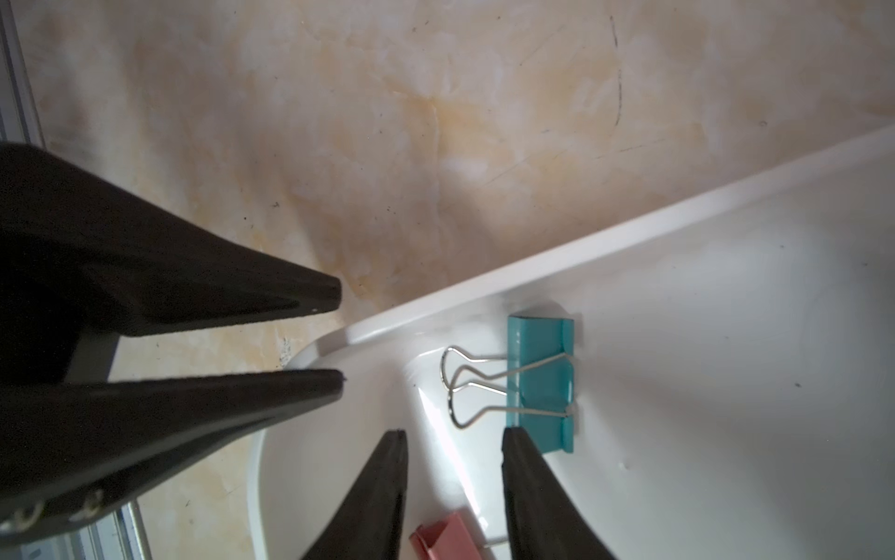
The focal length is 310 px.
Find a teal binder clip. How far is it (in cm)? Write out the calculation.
Position in the image: (539, 374)
Edge pixels: (443, 384), (573, 385)
Size in pixels = √((573 − 443)² + (385 − 384)²) = 130 px
Actual size ≈ 5.9 cm
Distance = focal length × actual size / size in pixels = 310 × 5.9 / 130 = 14.1 cm
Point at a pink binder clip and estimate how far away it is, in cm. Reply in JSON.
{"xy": [443, 541], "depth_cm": 13.3}
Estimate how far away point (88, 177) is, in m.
0.073
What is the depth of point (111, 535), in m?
0.214
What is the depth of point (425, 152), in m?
0.165
